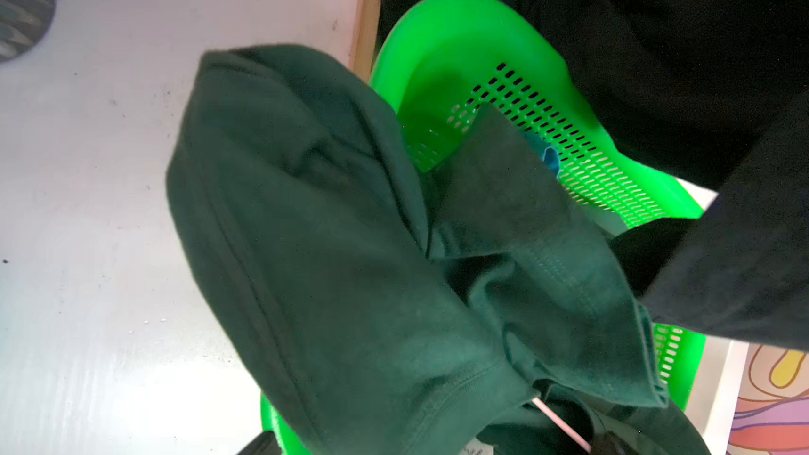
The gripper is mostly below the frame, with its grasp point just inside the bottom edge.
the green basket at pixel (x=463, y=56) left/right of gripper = right
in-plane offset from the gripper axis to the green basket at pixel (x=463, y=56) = right: 0.018m / up: 0.109m
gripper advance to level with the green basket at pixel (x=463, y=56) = 0.156m
